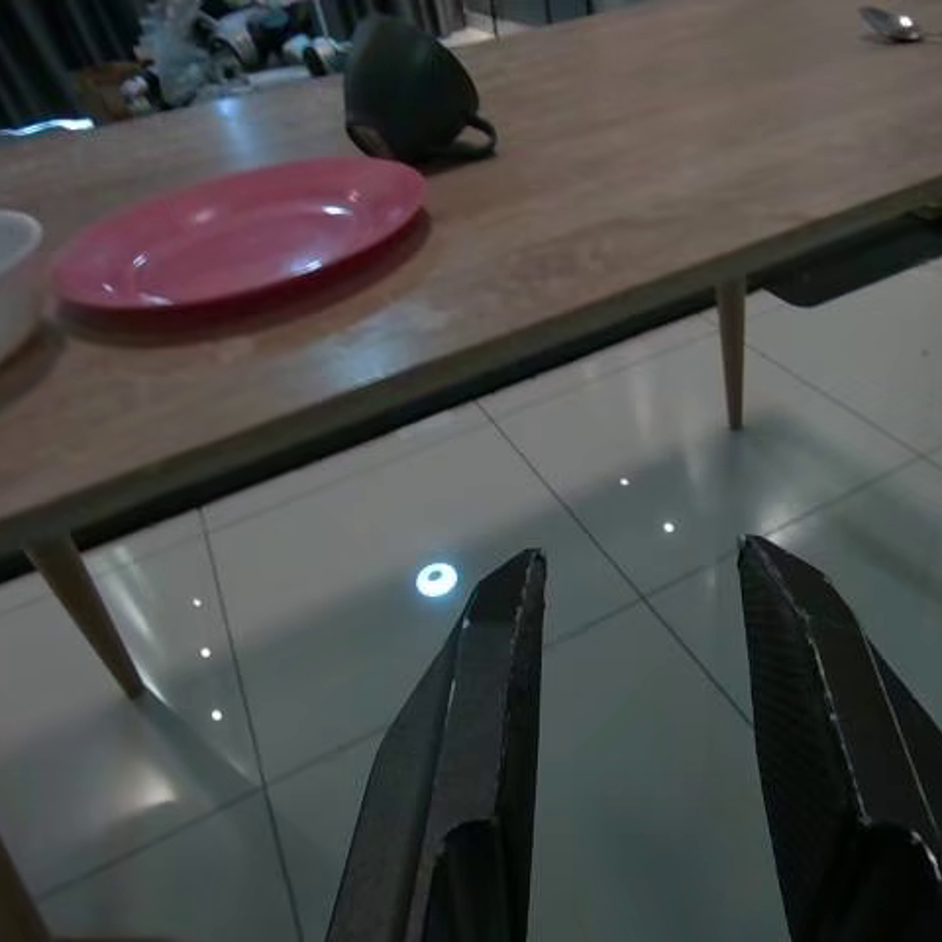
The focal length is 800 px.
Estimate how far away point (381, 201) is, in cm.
50.1
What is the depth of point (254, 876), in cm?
91.4
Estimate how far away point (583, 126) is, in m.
0.62
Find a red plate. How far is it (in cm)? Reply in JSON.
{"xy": [234, 236], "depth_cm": 50.6}
